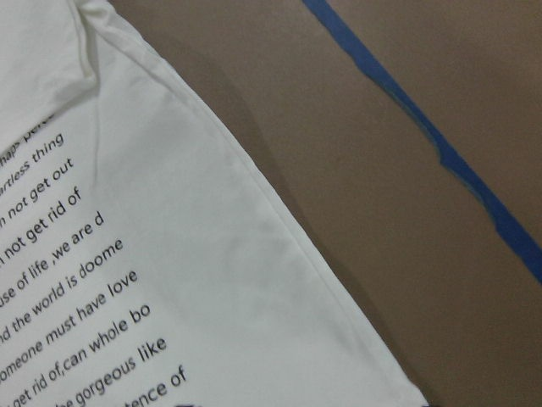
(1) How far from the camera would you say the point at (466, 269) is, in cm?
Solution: I'd estimate 18.5 centimetres.
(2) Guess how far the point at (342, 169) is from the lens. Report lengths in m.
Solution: Maybe 0.209 metres.
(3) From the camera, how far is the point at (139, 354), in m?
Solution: 0.238 metres.
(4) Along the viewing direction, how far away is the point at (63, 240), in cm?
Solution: Roughly 26.5 centimetres.
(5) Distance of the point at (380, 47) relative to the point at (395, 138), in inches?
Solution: 2.0 inches
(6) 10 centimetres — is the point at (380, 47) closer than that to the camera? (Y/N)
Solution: N
